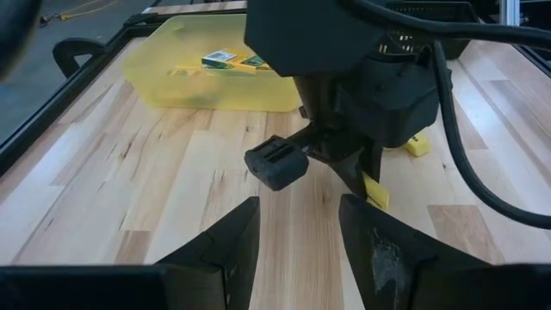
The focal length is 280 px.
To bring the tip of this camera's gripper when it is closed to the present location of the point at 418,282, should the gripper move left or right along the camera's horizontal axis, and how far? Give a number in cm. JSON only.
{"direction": "right", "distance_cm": 1.9}

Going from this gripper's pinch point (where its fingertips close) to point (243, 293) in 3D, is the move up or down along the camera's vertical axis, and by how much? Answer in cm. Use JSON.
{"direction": "down", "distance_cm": 1.7}

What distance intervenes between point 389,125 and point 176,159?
255mm

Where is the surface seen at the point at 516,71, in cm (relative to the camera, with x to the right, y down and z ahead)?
(35.0, -12.6, 40.4)

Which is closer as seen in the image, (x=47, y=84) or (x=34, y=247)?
(x=34, y=247)

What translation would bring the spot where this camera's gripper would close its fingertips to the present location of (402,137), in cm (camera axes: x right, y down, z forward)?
(6.9, -3.2, 6.7)

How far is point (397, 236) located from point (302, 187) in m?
0.23

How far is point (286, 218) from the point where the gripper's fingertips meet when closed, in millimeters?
166

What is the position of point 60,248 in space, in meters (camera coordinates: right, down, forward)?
(-0.210, 0.088, 0.268)

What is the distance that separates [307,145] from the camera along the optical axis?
230 mm

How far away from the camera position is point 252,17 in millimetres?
128

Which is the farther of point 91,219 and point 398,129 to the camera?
point 91,219

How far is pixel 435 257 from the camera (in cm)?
6.0

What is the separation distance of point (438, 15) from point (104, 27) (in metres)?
3.56

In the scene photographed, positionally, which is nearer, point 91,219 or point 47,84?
point 91,219

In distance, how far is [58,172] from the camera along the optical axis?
34.0 centimetres

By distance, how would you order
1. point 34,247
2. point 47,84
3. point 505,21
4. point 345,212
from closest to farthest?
point 345,212 → point 34,247 → point 505,21 → point 47,84

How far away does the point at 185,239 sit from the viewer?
264 mm

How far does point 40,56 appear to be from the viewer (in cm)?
266.6

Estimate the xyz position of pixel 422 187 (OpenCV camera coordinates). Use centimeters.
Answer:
(14.7, 3.0, 28.2)

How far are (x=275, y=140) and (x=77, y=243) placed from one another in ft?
0.72

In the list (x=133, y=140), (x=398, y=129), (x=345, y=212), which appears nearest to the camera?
(x=345, y=212)

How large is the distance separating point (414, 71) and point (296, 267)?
176 mm

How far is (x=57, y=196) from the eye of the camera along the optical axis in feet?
1.03

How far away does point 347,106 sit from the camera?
7.74 inches

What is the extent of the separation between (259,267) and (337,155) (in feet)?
0.38

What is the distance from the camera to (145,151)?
0.35m
